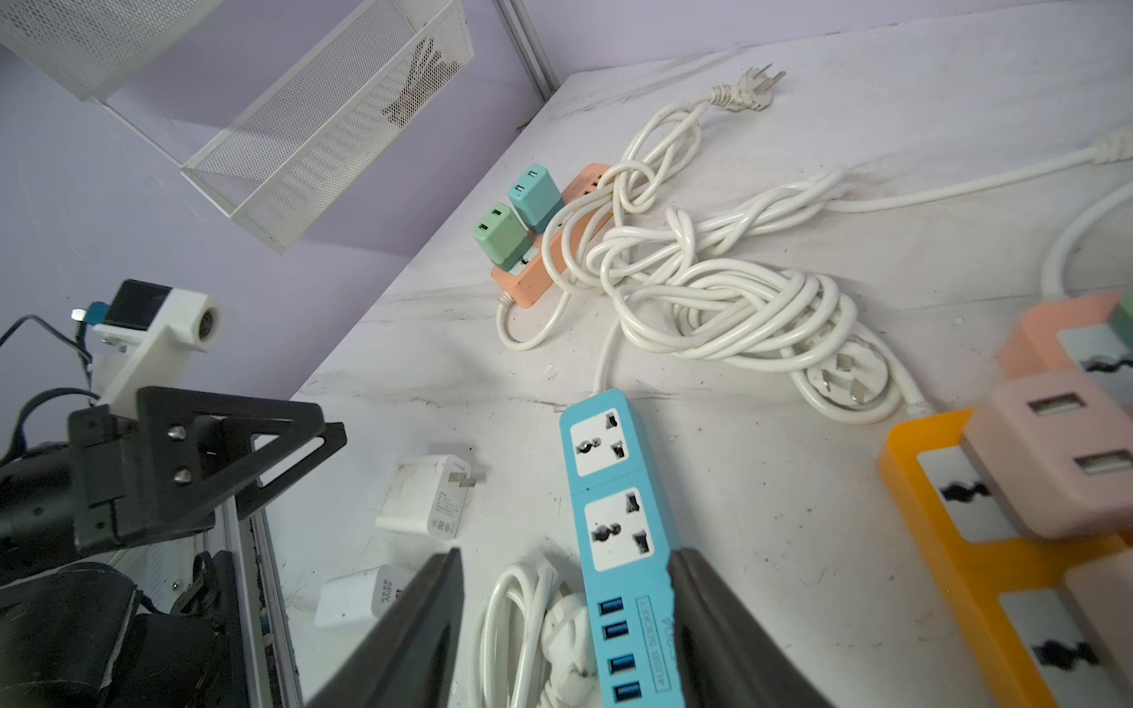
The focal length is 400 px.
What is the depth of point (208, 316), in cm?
26.2
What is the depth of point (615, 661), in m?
0.187
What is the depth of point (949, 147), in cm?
27.2
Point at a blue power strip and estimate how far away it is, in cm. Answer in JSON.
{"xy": [623, 520], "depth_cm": 21.6}
